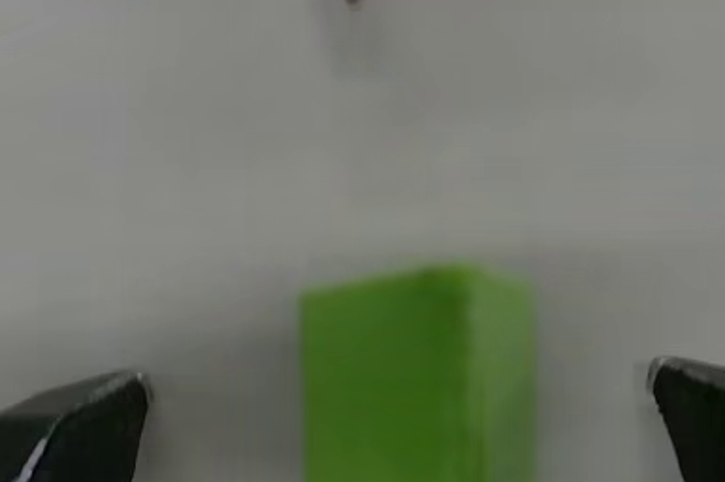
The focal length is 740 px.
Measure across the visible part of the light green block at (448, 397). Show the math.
True span ≈ 3.0 cm
Edge pixels: (304, 397), (533, 397)
Span in the image = 533 - 304 = 229 px
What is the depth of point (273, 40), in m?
0.103
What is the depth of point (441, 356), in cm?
8.3
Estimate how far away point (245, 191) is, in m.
0.103
